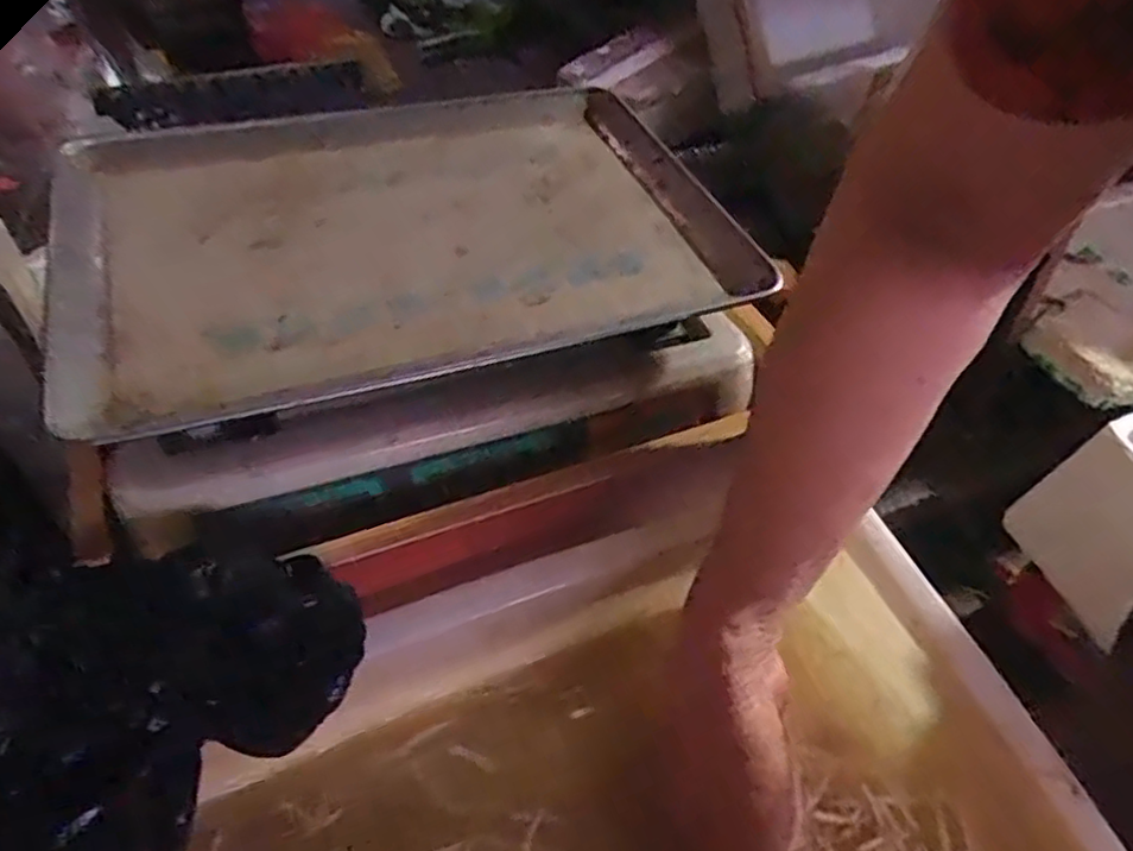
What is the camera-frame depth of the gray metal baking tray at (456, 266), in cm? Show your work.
Edges: (41, 392), (779, 271)
Physical span parallel to the image plane: about 39.8 cm
Span in pixels = sqrt((779 - 41)^2 + (392 - 271)^2) = 748 px
Focal length: about 770 px
Depth = focal length * physical span / span in pixels = 770 * 39.8 / 748 = 41.0 cm
